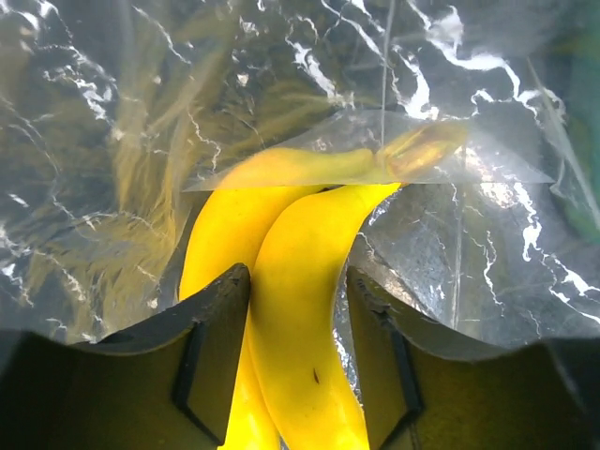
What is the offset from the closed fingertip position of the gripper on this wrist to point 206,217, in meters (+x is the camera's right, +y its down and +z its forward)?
(-0.041, -0.025, 0.018)

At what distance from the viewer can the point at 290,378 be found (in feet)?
0.46

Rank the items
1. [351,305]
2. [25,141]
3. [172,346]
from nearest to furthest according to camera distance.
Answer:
[172,346], [351,305], [25,141]

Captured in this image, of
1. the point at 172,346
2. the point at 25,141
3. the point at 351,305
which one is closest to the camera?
the point at 172,346

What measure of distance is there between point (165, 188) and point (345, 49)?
130mm

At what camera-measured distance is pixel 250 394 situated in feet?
0.50

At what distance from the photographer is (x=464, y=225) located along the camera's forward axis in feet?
0.69

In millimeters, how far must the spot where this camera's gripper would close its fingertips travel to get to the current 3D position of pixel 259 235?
28

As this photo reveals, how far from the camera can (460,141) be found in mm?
210

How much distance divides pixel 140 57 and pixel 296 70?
3.50 inches

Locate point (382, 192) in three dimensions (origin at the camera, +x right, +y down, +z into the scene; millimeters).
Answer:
(40, -18, 183)

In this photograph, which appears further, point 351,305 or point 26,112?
point 26,112

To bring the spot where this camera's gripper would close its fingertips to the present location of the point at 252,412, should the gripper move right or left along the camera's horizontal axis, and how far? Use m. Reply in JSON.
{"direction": "left", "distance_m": 0.019}

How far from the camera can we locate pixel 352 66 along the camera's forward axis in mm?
209

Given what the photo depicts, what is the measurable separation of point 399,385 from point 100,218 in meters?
0.19

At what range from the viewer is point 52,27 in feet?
0.67

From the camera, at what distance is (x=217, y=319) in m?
0.10

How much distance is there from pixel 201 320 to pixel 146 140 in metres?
0.15

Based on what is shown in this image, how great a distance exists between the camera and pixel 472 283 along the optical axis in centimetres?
21.1

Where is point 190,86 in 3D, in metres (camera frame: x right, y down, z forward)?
(-0.063, -0.080, 0.206)

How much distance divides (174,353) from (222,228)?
9.8 centimetres

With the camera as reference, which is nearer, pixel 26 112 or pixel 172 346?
pixel 172 346

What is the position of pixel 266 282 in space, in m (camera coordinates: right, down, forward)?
(-0.014, 0.022, 0.149)

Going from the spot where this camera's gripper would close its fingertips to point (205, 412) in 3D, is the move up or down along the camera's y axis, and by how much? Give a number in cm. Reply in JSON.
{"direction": "down", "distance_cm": 2.6}

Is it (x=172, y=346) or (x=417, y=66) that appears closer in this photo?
(x=172, y=346)

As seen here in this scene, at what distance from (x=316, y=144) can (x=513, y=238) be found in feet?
0.42

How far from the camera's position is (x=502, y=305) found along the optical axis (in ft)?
0.69
